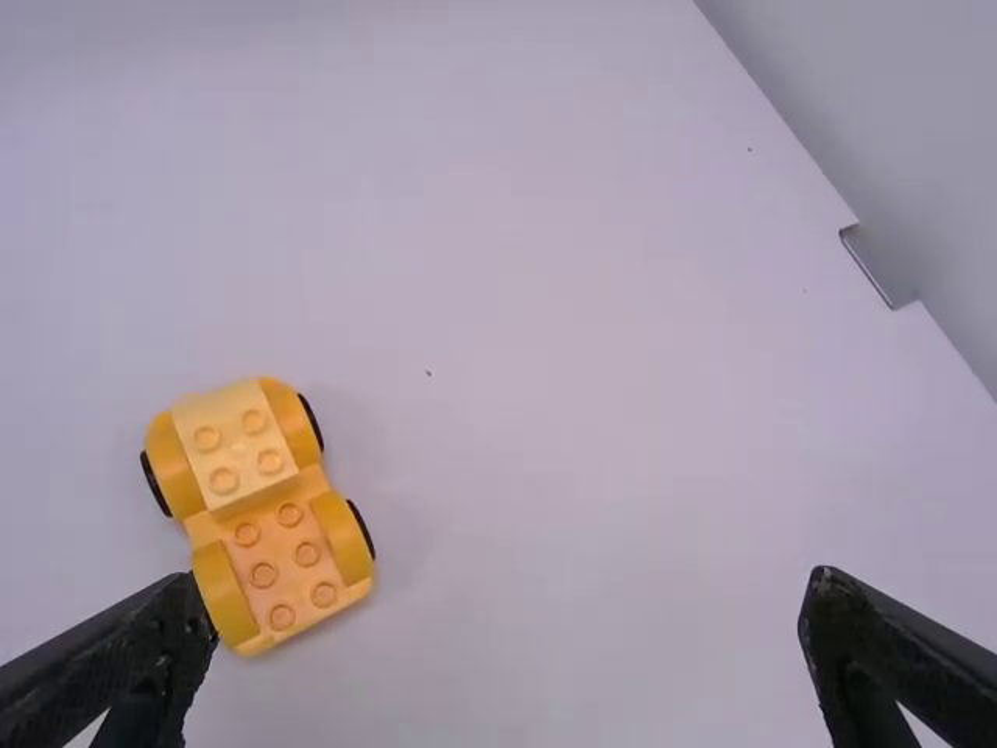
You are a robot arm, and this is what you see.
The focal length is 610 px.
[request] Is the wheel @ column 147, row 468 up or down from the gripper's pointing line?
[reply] Down.
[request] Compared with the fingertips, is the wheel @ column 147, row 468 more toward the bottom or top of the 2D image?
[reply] Top.
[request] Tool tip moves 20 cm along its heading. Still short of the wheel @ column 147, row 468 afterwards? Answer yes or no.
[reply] No.
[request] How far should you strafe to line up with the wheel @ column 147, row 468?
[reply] Left 125 mm.
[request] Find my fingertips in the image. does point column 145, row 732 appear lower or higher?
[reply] Lower.
